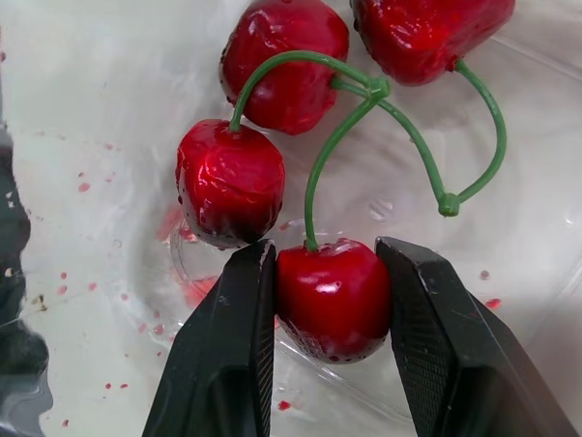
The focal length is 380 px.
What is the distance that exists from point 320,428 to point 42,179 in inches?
5.19

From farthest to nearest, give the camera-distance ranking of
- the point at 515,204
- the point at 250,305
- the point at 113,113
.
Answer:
the point at 113,113, the point at 515,204, the point at 250,305

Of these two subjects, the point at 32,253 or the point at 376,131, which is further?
the point at 32,253

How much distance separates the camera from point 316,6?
0.280ft

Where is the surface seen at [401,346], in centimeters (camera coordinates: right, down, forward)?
(2.4, 2.7, 8.0)

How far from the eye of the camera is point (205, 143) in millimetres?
89

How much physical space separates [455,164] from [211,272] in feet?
0.265

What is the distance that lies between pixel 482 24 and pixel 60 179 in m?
0.143

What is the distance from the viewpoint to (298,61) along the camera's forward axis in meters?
0.083

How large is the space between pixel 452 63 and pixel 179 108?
0.083 meters

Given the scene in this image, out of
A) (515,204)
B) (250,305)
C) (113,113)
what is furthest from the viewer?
(113,113)

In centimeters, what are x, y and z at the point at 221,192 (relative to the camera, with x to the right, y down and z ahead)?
(-1.6, -0.6, 8.5)

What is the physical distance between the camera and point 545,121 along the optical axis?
0.093 meters

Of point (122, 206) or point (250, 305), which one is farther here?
point (122, 206)

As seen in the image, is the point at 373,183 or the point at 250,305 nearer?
the point at 250,305

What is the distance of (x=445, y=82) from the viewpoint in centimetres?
9.9

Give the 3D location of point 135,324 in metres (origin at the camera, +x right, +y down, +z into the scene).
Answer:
(-0.056, 0.038, 0.136)

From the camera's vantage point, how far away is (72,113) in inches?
5.36

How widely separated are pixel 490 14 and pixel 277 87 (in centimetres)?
4.8

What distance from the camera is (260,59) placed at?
8.4cm

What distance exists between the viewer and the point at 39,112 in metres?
0.140

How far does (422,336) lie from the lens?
6.8 centimetres

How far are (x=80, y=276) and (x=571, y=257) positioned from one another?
0.512 feet
